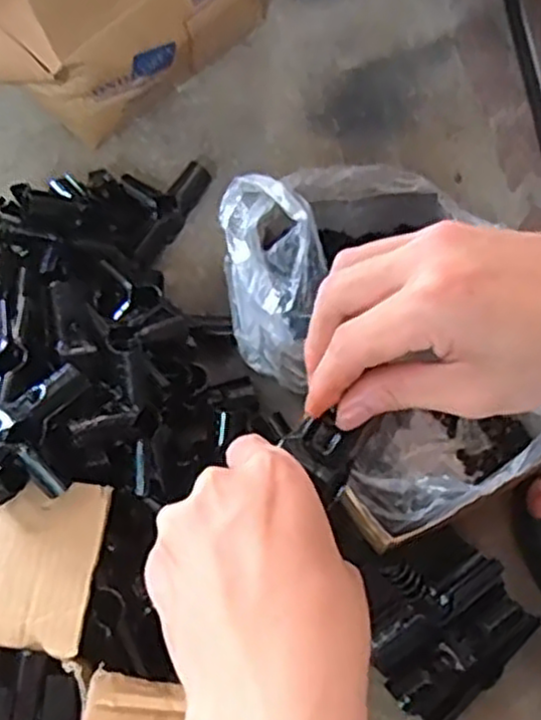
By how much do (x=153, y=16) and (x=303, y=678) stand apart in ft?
2.532

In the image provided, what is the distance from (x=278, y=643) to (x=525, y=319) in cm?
15.0

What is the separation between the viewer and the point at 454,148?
89.9 cm

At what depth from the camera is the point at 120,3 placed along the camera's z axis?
0.800 meters

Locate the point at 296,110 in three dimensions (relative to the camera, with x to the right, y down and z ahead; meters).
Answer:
(0.029, -0.289, 0.910)

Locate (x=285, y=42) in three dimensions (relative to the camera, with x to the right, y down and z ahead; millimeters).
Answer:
(17, -385, 954)

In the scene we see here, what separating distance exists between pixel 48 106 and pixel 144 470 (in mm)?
478

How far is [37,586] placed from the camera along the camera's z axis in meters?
0.582

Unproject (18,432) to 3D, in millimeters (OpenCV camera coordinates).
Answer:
(-194, 58, 575)

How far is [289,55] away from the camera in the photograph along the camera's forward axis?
94.4cm

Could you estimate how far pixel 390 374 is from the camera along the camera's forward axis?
0.325 m

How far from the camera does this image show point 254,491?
0.930 ft

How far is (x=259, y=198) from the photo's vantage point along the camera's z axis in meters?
0.719

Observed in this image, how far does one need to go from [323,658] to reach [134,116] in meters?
0.805

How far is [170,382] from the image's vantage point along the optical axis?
25.52 inches

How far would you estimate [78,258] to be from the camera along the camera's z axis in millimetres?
784
